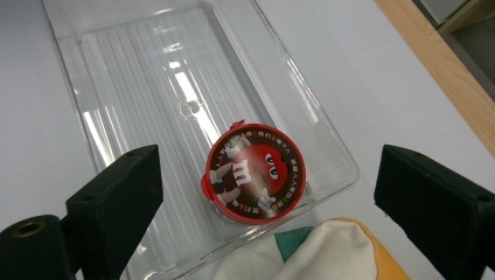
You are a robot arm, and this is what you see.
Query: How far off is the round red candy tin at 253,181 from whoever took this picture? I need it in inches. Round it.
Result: The depth is 6 inches.
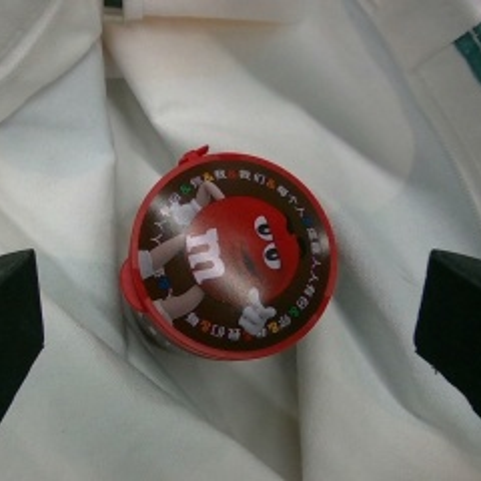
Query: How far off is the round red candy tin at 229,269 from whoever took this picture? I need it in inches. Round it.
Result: The depth is 5 inches.
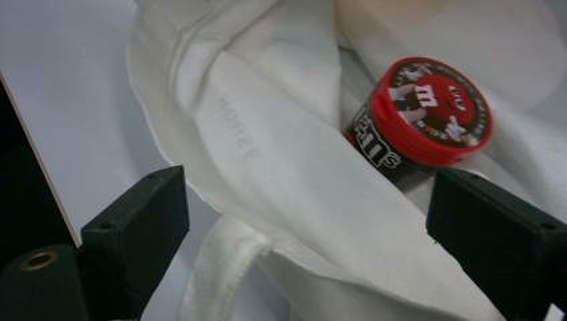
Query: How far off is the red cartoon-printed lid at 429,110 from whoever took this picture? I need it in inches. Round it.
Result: The depth is 6 inches.
